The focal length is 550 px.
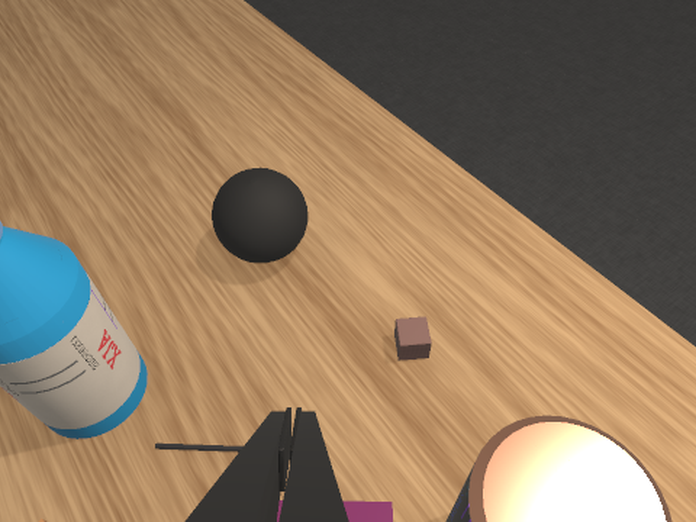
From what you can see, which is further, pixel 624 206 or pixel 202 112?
pixel 624 206

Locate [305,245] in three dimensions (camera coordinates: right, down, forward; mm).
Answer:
(-32, -12, 410)

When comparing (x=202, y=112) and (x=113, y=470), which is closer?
(x=113, y=470)

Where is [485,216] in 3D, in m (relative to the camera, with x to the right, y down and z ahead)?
(0.107, -0.035, 0.424)

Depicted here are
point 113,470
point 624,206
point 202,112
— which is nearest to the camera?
point 113,470

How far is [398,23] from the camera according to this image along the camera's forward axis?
2264 mm

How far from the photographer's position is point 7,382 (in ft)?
0.861

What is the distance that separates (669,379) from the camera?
33.7 cm

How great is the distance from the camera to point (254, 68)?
1.832 ft

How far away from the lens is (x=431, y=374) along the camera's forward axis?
1.122 ft

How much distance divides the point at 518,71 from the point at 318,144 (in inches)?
70.43

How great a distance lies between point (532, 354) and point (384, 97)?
5.650 ft

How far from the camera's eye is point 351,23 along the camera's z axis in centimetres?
227.2

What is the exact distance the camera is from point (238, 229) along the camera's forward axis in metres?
0.354

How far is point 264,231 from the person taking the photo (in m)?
0.354

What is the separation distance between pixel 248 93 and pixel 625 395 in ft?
1.356

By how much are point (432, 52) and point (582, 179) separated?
81.8 centimetres
